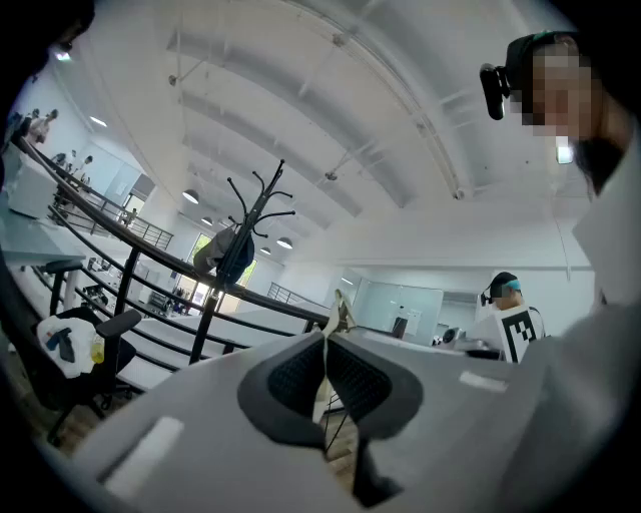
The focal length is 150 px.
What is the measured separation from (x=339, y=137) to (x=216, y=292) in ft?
9.17

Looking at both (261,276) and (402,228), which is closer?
(402,228)

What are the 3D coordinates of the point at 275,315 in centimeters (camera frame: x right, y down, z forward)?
(-85.2, 104.9, 257.6)

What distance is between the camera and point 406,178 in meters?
2.49

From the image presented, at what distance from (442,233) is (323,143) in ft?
8.79

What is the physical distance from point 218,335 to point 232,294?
1832 millimetres

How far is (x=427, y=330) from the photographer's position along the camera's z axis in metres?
3.31

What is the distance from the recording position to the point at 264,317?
2.45 meters

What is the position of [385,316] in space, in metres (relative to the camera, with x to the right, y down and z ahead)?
(1.979, 1.877, 4.447)

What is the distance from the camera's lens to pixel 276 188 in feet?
13.93

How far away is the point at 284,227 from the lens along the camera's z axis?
233.69 inches

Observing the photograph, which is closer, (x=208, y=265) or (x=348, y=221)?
(x=208, y=265)

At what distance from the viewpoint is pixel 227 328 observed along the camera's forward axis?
2089mm

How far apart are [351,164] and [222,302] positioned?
264.62 inches

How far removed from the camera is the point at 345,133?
2.13 meters

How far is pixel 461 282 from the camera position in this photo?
9.459 feet

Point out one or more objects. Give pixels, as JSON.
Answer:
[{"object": "strap", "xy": [341, 314]}]

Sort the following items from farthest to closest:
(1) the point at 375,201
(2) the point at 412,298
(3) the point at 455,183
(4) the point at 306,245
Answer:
(4) the point at 306,245, (2) the point at 412,298, (1) the point at 375,201, (3) the point at 455,183
